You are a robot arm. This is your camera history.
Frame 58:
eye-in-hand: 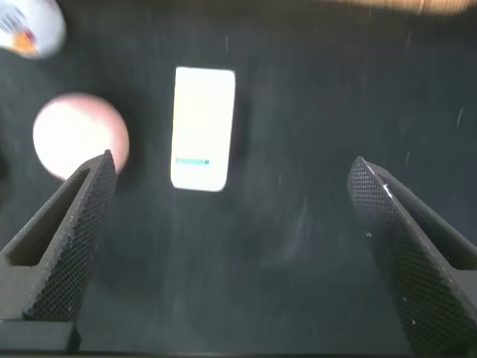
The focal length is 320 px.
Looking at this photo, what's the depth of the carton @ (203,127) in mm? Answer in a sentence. The image puts the carton @ (203,127) at a depth of 224 millimetres.
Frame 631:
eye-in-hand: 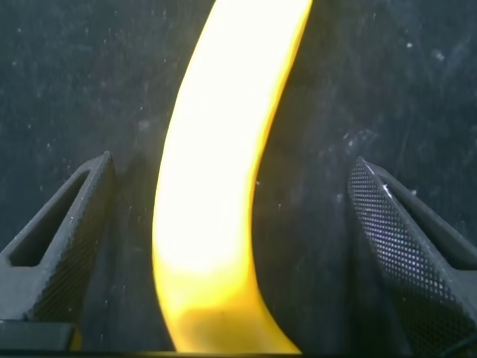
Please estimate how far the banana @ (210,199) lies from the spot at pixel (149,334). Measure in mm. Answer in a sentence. The segment joining the banana @ (210,199) and the spot at pixel (149,334) has a length of 66 millimetres.
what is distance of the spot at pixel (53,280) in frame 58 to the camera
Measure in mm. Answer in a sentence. Along the camera's viewing axis, the spot at pixel (53,280) in frame 58 is 74 millimetres out.
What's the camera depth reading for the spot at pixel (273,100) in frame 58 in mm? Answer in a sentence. The spot at pixel (273,100) in frame 58 appears at a camera distance of 262 millimetres.
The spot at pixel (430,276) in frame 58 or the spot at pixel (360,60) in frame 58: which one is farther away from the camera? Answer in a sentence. Looking at the spot at pixel (430,276) in frame 58 and the spot at pixel (360,60) in frame 58, the one further back is the spot at pixel (360,60) in frame 58.
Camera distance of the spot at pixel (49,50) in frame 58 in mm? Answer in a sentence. Relative to the camera, the spot at pixel (49,50) in frame 58 sits at a depth of 238 millimetres.
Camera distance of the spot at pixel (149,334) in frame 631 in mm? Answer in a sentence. Measured from the camera, the spot at pixel (149,334) in frame 631 is 124 millimetres away.
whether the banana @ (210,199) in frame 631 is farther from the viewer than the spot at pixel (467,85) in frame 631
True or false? false
